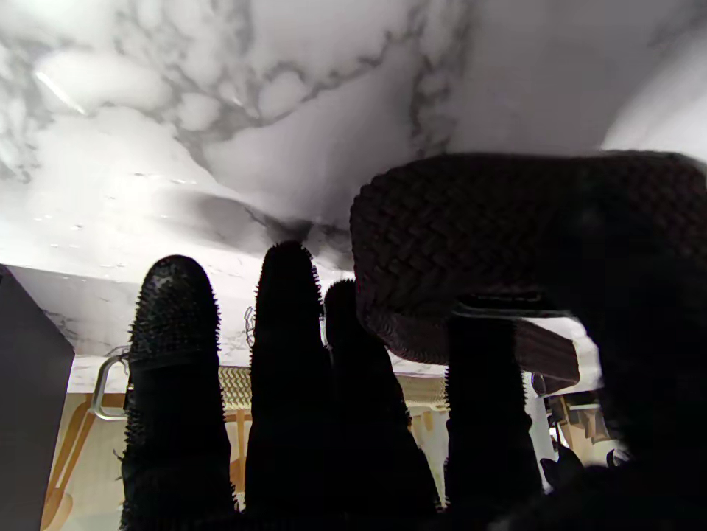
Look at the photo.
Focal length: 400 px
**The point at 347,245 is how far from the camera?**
0.143 m

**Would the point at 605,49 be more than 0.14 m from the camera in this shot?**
no

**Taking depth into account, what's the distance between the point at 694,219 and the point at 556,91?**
0.048 m

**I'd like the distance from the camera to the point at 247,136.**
0.092 m

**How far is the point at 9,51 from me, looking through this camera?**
0.071 m

